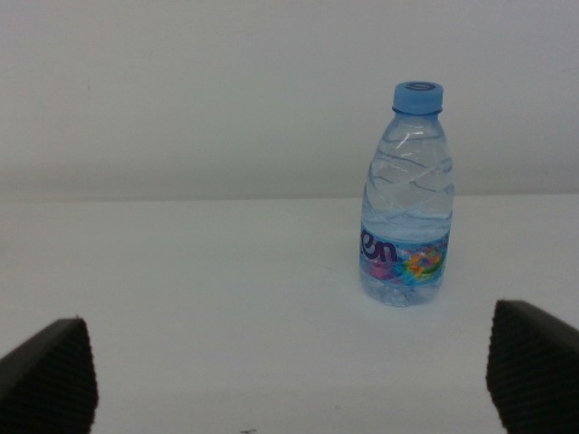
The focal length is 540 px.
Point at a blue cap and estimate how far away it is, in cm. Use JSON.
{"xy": [419, 95], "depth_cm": 35.5}
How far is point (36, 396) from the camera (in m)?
0.101
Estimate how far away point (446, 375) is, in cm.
36.2
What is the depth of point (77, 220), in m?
0.575
